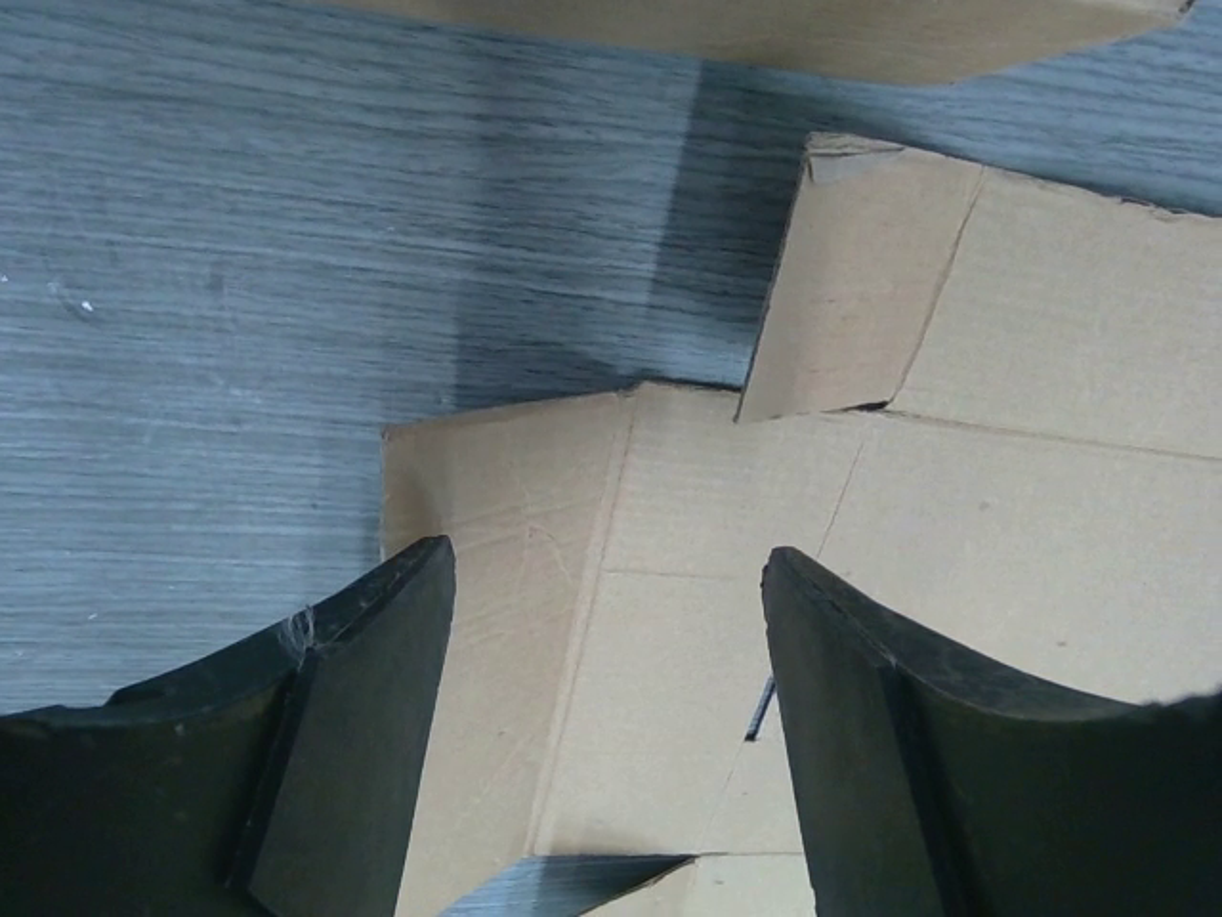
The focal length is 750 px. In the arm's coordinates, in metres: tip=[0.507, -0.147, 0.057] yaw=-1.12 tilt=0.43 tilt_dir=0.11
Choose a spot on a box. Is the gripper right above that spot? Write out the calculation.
Box: at (1024, 501)
Going straight down, the gripper lands at: (583, 476)
Gap right in the picture ≈ 0.124 m
Gap up in the picture ≈ -0.021 m
Picture right, in the arm's axes = (cos(yaw), sin(yaw)) = (cos(-1.12), sin(-1.12)) = (0.436, -0.900)
Picture up, in the arm's axes = (-sin(yaw), cos(yaw)) = (0.900, 0.436)
Move = gap right · picture right + gap up · picture up = 0.124 · (0.436, -0.900) + (-0.021) · (0.900, 0.436) = (0.035, -0.121) m
New position = tip + move = (0.507, -0.147) + (0.035, -0.121) = (0.542, -0.268) m
Length of the move = √(0.035² + (-0.121)²) = 0.126 m
Lined up (within 0.02 m)? 0.126 ≥ 0.02, so no
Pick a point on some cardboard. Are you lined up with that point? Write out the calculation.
Cardboard: at (854, 39)
Going straight down, the gripper lands at: (583, 476)
Gap right in the picture ≈ 0.041 m
Gap up in the picture ≈ 0.089 m
Picture right, in the arm's axes = (cos(yaw), sin(yaw)) = (cos(-1.12), sin(-1.12)) = (0.436, -0.900)
Picture up, in the arm's axes = (-sin(yaw), cos(yaw)) = (0.900, 0.436)
Move = gap right · picture right + gap up · picture up = 0.041 · (0.436, -0.900) + 0.089 · (0.900, 0.436) = (0.098, 0.002) m
New position = tip + move = (0.507, -0.147) + (0.098, 0.002) = (0.605, -0.145) m
Length of the move = √(0.098² + 0.002²) = 0.098 m
Lined up (within 0.02 m)? 0.098 ≥ 0.02, so no
